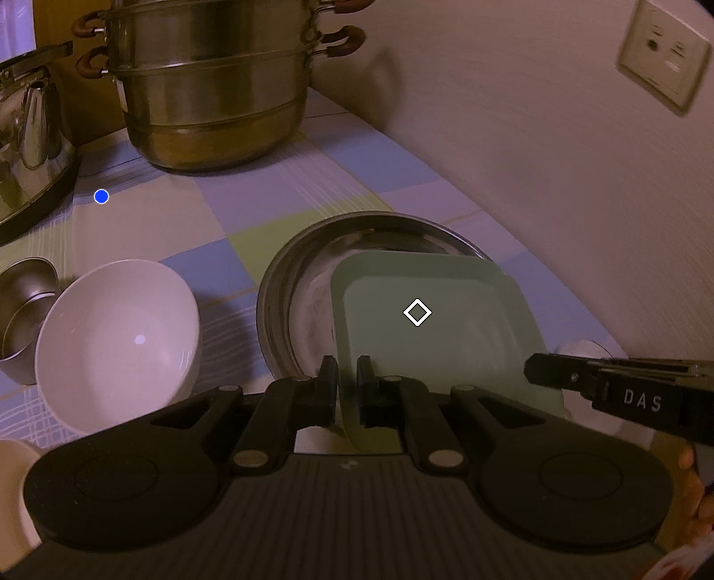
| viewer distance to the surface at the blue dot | 33 centimeters. |
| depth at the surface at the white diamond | 20 centimeters. |
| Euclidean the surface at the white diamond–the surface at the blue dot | 40 centimeters. |
